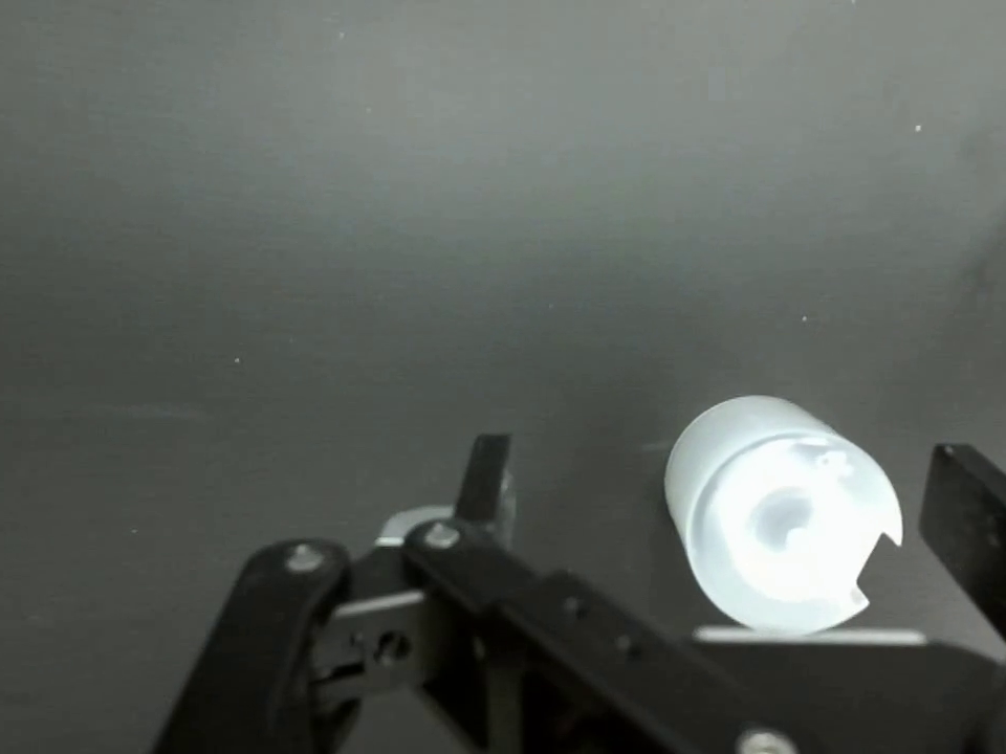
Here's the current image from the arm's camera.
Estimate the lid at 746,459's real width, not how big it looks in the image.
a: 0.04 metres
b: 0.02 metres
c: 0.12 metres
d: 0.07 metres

d

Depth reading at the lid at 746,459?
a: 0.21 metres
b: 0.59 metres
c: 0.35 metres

a

